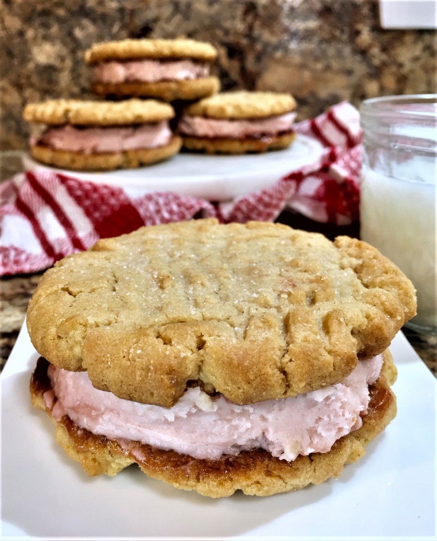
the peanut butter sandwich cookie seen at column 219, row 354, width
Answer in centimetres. Somewhere near 7.7 centimeters.
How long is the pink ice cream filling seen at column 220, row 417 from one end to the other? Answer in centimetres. That's around 6.8 centimeters.
